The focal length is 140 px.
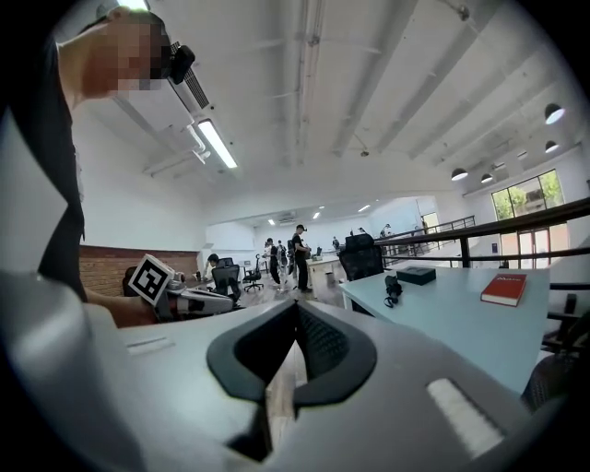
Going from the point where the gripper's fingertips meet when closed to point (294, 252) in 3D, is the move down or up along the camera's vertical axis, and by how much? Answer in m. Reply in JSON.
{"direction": "down", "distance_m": 0.439}

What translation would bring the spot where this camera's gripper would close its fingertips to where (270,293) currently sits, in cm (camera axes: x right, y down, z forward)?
(-74.1, 161.2, 340.7)

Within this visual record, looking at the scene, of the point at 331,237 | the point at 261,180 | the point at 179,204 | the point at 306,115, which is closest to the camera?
the point at 306,115

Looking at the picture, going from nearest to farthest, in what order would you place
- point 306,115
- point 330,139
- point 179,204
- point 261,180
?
point 306,115
point 179,204
point 330,139
point 261,180

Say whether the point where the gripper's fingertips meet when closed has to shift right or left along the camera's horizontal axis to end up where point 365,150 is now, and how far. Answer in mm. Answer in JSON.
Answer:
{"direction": "right", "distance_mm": 1468}

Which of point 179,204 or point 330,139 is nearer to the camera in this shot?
point 179,204

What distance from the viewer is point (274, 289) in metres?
3.854

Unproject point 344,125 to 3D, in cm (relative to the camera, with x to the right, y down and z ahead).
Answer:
(104.8, -242.2, 261.6)

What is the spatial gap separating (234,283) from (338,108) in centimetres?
393.7

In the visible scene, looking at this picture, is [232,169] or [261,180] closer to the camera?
[232,169]

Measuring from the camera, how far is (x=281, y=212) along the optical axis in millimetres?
3586

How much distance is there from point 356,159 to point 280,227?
11.986ft

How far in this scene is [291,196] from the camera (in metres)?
3.537

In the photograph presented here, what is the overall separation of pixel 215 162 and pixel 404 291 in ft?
12.381

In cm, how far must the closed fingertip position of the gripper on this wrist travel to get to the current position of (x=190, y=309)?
22.6

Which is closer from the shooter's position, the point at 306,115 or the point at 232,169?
the point at 306,115

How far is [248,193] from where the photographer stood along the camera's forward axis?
11.543 ft

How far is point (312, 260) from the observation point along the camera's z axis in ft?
11.276

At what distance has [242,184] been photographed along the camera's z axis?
139.65 inches

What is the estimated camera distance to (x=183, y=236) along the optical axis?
8.557 feet

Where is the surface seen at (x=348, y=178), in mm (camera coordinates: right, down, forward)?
(1417, -1530, 3679)

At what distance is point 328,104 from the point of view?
202.3cm

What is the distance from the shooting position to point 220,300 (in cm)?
23.0

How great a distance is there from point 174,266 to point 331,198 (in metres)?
4.083

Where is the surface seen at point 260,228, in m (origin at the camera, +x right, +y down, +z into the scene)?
(-1.543, -0.157, 5.522)

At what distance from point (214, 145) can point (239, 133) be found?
810 mm

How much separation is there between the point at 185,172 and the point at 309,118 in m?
2.988
